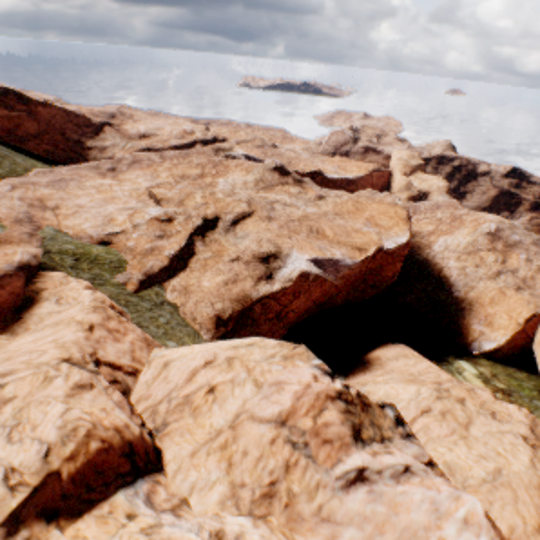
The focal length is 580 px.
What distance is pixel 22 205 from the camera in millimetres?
48158

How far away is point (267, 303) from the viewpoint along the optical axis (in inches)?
1616

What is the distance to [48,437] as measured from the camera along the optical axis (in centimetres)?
2138

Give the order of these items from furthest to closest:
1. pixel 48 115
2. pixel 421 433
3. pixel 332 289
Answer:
pixel 48 115
pixel 332 289
pixel 421 433

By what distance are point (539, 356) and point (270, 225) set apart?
2629 centimetres

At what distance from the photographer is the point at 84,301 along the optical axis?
3337 cm

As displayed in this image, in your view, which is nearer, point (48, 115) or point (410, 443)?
point (410, 443)

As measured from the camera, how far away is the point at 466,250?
67425 millimetres

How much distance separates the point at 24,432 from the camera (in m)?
21.8

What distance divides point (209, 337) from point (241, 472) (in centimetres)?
1609

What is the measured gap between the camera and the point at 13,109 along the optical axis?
2781 inches

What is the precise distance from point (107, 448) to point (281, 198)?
41.1m

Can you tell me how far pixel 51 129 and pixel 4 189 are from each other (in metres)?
25.4

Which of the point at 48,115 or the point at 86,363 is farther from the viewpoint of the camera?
the point at 48,115

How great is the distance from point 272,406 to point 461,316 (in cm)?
3726

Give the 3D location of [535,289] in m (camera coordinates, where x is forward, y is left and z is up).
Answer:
(59.12, -27.59, -1.85)

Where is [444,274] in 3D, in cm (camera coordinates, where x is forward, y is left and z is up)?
(6310, -1935, -36)

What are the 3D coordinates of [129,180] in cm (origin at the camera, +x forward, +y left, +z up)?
(6313, 1509, 990)

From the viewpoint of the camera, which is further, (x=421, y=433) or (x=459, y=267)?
(x=459, y=267)

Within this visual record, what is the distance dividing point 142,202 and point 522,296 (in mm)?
37774

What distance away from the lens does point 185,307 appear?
41.2 m

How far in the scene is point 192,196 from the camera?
176ft

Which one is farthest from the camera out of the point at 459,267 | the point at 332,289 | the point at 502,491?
the point at 459,267
